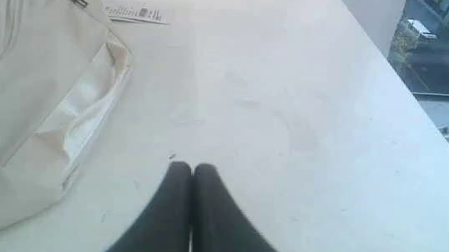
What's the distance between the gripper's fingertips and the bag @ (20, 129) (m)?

Roughly 0.24 metres.

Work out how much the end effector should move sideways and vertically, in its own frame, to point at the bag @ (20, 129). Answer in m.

Left 0.13 metres, down 0.07 metres.

